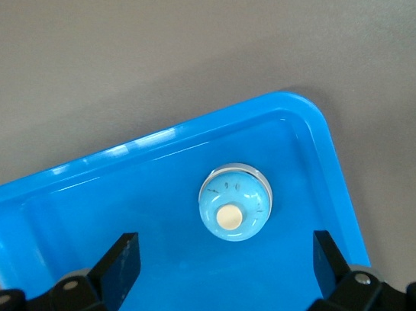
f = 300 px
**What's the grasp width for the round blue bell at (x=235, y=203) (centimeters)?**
6.0cm.

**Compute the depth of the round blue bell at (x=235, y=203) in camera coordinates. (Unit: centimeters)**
22.8cm.

